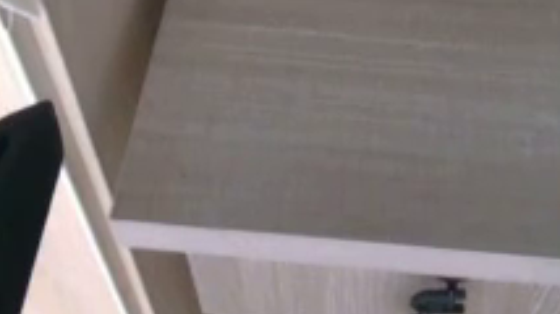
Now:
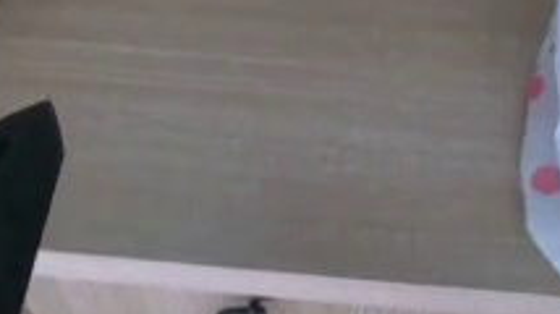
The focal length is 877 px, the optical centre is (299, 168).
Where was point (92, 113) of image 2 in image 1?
[282, 96]
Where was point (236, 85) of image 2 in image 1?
[423, 69]
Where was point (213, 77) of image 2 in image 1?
[398, 61]
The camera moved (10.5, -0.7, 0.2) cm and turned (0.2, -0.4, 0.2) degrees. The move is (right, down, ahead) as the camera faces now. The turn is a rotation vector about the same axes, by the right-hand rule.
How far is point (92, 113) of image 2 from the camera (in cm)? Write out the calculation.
In image 1: (282, 96)
Lens distortion: small
With the camera's turn undone = (282, 96) rotated by (-0.2, 0.4, -0.2) degrees = (288, 99)
Shift in x = 288 - 92 = 196 px
Pixels from centre = 288 - 299 = -11 px
Depth = (focal length × move right - pixels from centre × move ahead) / shift = (877 × 10.5 - (-11) × 0.2) / 196 = (9208.5 - (-2.2)) / 196 = 9210.7 / 196 = 47.0 cm
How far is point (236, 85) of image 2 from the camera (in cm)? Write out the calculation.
In image 1: (423, 69)
Lens distortion: small
With the camera's turn undone = (423, 69) rotated by (-0.2, 0.4, -0.2) degrees = (429, 72)
Shift in x = 429 - 236 = 193 px
Pixels from centre = 429 - 299 = 130 px
Depth = (focal length × move right - pixels from centre × move ahead) / shift = (877 × 10.5 - 130 × 0.2) / 193 = (9208.5 - 26) / 193 = 9182.5 / 193 = 47.6 cm
